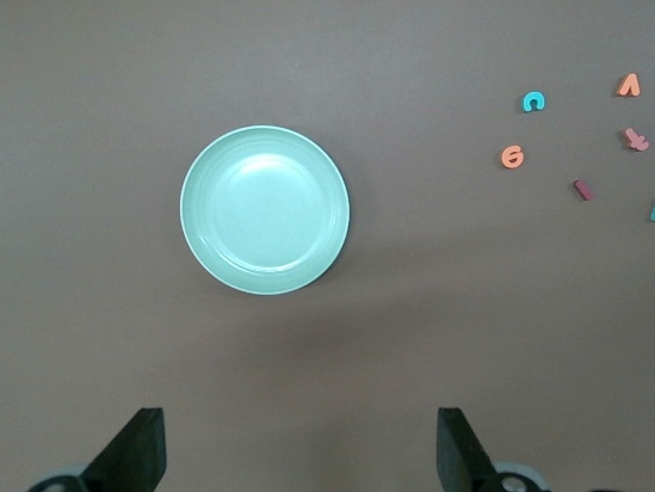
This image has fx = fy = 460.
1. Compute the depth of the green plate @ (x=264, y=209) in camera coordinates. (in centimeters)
55.6 cm
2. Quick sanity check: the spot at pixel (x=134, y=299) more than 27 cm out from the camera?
Yes
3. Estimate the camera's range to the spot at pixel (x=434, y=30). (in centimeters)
52.1 cm
